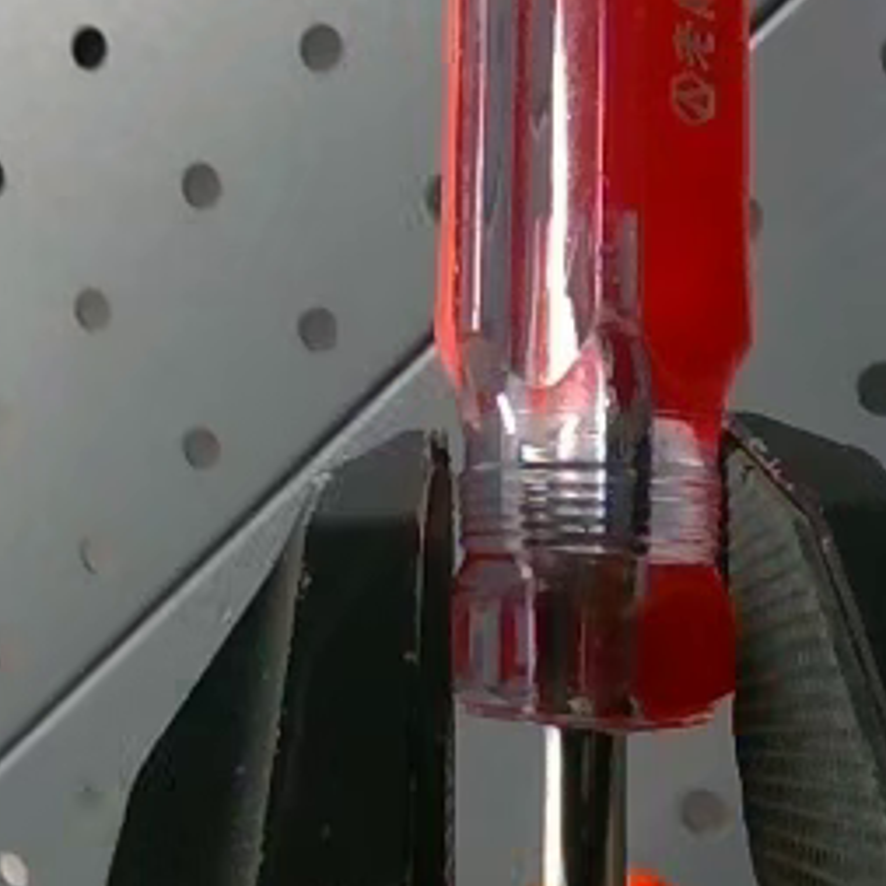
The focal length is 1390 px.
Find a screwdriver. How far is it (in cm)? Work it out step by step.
Location: (590, 327)
Endpoints: (443, 357), (740, 357)
Size in the image = 740 − 443 = 297 px
Real size ≈ 2.2 cm
Distance from the camera = focal length × real size ÷ size in the image = 1390 × 2.2 ÷ 297 = 10.3 cm
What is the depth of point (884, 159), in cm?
15.9
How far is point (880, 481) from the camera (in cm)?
8.3
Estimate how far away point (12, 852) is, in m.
0.236
